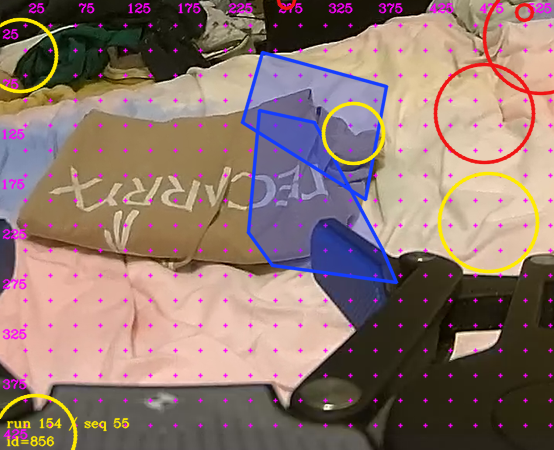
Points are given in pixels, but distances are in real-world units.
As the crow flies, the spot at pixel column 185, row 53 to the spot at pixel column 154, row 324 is 99.3cm.
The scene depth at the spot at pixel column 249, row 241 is 41.8cm.
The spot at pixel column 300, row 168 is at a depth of 46.5cm.
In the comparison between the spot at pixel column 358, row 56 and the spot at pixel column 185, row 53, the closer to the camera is the spot at pixel column 358, row 56.
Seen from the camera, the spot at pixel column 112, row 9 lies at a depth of 122.2cm.
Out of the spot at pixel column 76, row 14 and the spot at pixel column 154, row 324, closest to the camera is the spot at pixel column 154, row 324.
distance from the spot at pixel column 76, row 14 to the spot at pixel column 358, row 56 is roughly 77.5cm
